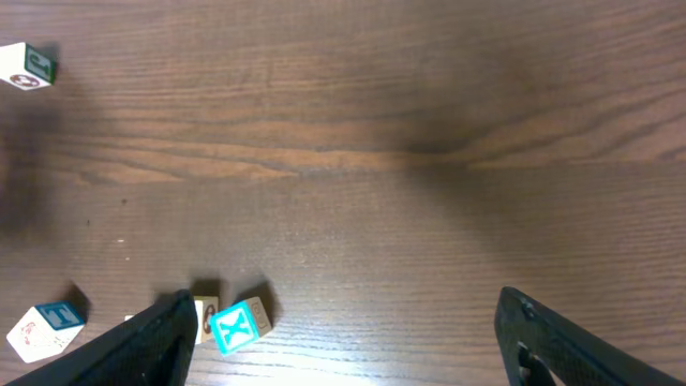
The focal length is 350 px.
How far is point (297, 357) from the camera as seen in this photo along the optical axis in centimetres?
26.8

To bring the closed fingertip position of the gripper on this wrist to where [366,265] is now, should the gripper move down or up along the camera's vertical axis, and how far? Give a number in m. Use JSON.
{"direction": "down", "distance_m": 0.023}

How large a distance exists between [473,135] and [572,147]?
77mm

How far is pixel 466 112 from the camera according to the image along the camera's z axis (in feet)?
0.95

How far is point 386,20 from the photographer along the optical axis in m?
0.32

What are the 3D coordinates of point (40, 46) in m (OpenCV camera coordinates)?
(-0.309, -0.149, 0.355)

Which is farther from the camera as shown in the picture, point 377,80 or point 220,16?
point 220,16

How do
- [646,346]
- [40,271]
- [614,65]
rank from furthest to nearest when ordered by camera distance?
1. [40,271]
2. [614,65]
3. [646,346]

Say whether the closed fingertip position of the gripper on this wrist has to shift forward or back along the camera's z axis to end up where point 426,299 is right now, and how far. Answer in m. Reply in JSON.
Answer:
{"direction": "forward", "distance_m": 0.170}

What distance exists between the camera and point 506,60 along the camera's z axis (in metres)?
0.29

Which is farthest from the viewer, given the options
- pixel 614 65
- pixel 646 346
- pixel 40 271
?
pixel 40 271

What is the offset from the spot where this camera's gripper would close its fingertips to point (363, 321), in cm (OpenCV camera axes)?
(1.9, 6.5, 17.2)

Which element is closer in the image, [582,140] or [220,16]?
[582,140]

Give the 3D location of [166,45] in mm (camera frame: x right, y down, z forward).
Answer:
(-169, -143, 337)

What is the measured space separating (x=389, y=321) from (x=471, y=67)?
221 mm

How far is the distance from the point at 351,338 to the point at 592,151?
9.39 inches

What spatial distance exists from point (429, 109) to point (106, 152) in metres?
0.30

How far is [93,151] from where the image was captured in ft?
1.06

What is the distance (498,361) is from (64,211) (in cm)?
38.8

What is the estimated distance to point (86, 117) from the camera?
13.08 inches

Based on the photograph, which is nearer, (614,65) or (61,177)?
(614,65)

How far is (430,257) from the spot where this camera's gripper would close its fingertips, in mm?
190

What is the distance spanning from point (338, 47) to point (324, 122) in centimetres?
7.3

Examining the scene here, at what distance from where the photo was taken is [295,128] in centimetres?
30.5

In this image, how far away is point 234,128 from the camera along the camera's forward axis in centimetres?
31.2

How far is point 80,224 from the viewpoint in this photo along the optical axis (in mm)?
311

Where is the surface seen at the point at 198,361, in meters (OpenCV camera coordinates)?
(-0.113, 0.136, 0.276)
